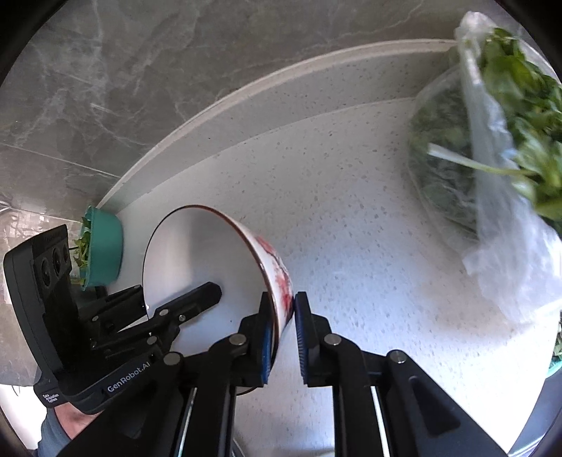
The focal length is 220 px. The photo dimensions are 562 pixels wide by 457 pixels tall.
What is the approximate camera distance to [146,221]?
1.023 ft

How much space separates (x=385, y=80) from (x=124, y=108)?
25.7 centimetres

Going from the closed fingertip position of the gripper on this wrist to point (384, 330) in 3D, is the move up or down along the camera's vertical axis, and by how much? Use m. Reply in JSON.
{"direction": "down", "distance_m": 0.026}

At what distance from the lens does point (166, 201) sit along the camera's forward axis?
0.282 m

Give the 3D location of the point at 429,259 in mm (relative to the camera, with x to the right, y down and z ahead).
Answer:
(103, 11, 124)

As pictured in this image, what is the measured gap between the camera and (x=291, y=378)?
0.525ft

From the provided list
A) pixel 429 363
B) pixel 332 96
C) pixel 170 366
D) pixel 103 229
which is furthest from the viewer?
pixel 103 229

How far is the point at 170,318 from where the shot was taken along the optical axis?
12.0 centimetres

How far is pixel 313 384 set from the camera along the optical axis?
0.214 ft

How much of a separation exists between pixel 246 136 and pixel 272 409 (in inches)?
11.01

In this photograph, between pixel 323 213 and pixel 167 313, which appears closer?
pixel 167 313

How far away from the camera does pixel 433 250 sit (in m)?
0.123

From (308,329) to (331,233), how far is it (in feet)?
0.299

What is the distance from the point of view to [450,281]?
114mm

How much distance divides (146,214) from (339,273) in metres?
0.323

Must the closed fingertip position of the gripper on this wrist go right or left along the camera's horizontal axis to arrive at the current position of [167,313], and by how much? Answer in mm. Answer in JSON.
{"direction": "left", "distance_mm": 75}

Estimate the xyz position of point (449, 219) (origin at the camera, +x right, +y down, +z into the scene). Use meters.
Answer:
(0.109, -0.016, 0.107)

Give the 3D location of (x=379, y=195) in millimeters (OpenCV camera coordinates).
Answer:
(73, -36, 146)

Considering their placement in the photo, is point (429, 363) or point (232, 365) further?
point (429, 363)

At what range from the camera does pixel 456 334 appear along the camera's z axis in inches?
4.13

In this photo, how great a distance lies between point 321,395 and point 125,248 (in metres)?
0.424

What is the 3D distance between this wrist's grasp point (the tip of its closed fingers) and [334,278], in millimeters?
48

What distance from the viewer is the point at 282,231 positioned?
18.2 cm

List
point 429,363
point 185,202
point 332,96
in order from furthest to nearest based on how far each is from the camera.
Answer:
point 185,202
point 332,96
point 429,363

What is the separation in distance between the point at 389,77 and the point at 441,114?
7.3cm

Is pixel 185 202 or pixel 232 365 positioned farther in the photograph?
pixel 185 202

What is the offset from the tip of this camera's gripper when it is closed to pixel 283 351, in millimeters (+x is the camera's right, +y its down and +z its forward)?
(1, 55, 38)
